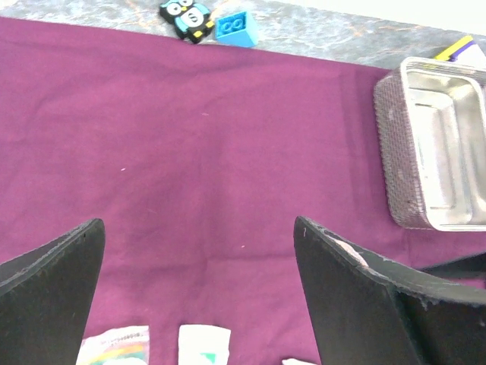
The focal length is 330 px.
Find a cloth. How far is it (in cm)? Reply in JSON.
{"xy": [171, 137], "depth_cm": 42.4}
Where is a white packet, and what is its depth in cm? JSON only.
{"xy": [204, 340], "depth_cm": 37.9}
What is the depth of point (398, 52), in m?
0.558
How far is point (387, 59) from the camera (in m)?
0.549
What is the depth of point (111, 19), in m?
0.438
